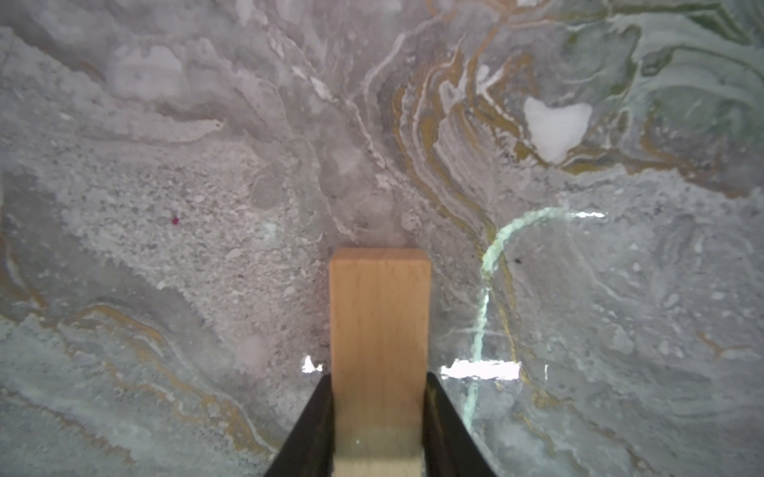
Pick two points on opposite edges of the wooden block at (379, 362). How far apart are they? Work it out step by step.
True size ≈ 2.8 cm
Edges: (331, 362), (426, 362)
Size in pixels = 426 − 331 = 95 px
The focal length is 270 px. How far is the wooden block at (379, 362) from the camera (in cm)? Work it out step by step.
Depth = focal length × true size ÷ size in pixels = 270 × 2.8 ÷ 95 = 8.0 cm
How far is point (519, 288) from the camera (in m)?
0.093
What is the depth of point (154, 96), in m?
0.085
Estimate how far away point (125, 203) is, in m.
0.090
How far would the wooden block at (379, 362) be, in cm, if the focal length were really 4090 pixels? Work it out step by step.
Depth = focal length × true size ÷ size in pixels = 4090 × 2.8 ÷ 95 = 120.5 cm
